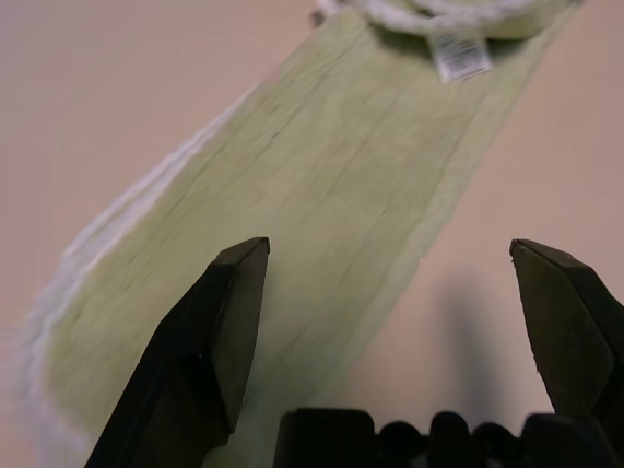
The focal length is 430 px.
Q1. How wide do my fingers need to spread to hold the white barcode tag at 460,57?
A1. 27 mm.

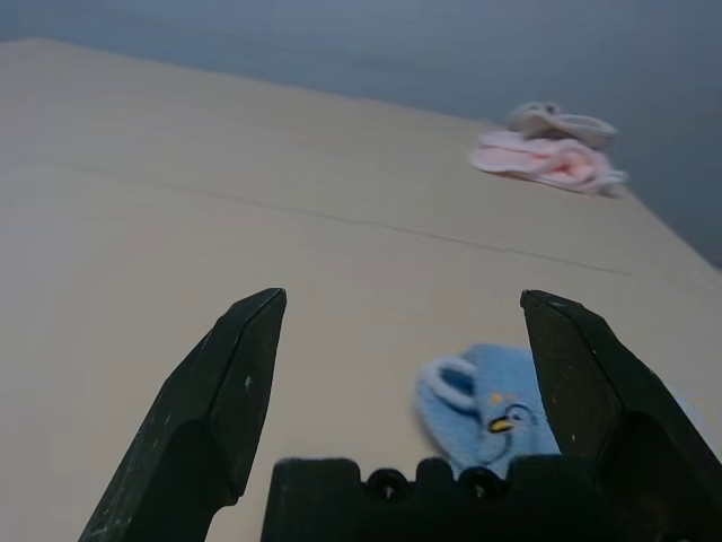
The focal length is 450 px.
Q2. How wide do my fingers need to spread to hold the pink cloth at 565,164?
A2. 65 mm.

